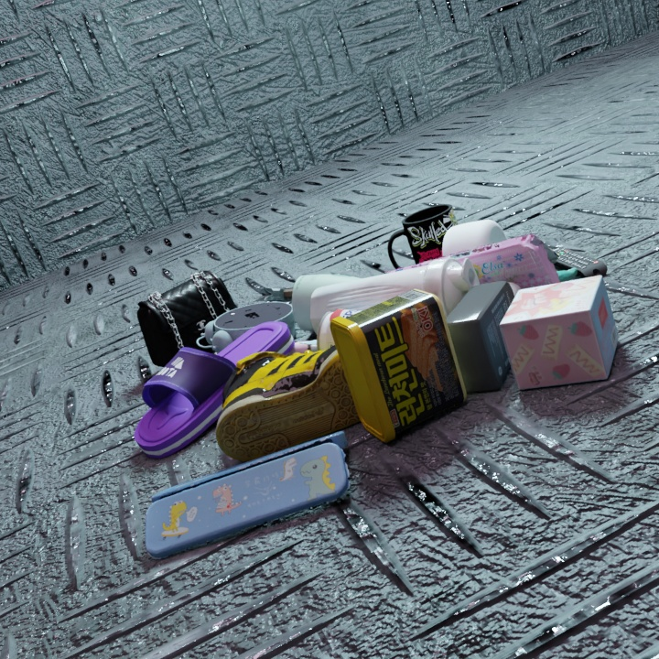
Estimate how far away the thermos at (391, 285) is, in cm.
105.7
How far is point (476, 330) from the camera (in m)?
0.926
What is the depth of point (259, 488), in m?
0.809
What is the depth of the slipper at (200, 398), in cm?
110.0
